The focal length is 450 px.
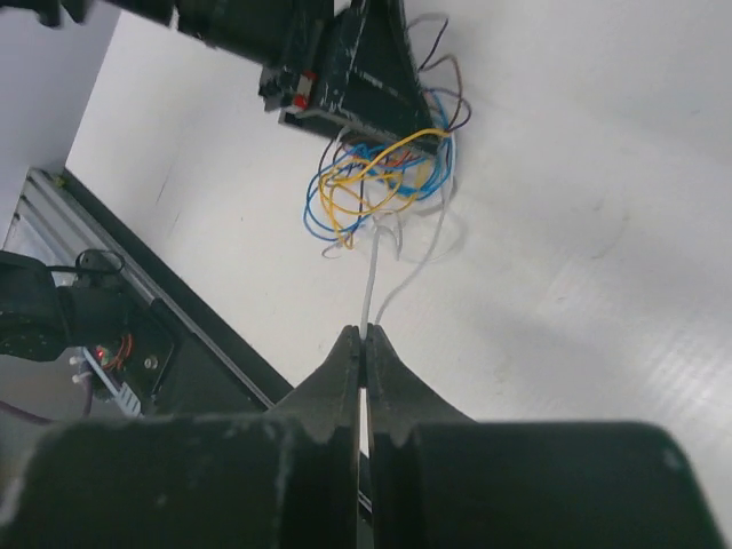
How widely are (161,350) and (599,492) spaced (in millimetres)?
475

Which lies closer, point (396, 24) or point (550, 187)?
point (396, 24)

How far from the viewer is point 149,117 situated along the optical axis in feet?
1.661

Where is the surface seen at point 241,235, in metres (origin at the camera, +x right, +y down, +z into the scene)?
(-0.117, -0.043, 0.417)

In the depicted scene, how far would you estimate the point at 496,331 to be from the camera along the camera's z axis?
293 mm

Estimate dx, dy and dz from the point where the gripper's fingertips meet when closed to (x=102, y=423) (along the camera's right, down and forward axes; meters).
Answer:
(-0.019, -0.007, -0.116)

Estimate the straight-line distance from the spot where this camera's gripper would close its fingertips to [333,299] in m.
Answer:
0.213

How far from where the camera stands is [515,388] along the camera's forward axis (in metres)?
0.285

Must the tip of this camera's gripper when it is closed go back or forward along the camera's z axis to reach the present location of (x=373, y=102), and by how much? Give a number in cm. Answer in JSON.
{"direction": "forward", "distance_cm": 9.5}

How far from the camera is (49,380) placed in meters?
0.574

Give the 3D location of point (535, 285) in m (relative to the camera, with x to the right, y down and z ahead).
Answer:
(0.107, 0.003, 0.283)

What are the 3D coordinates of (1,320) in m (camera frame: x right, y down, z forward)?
(-0.295, 0.032, 0.356)

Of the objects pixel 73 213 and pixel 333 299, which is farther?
pixel 73 213

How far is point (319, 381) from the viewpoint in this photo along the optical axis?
0.313 ft

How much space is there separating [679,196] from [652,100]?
0.196 ft

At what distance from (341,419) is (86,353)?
0.564 meters

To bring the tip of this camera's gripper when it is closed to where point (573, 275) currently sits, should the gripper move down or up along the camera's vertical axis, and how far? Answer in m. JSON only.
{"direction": "up", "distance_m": 0.021}

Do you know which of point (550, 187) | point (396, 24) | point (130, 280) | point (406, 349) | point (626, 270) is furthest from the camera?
point (130, 280)

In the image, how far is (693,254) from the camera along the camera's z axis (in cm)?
24.3

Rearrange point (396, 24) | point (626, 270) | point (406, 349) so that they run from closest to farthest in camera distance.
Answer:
point (396, 24) < point (626, 270) < point (406, 349)

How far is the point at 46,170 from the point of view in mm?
646

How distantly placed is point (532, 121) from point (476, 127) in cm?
3.8

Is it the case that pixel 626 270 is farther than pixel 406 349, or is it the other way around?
pixel 406 349

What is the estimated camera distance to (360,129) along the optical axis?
252 millimetres

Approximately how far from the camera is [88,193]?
0.567 meters

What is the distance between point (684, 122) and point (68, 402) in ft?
2.198

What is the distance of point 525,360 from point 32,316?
395 millimetres
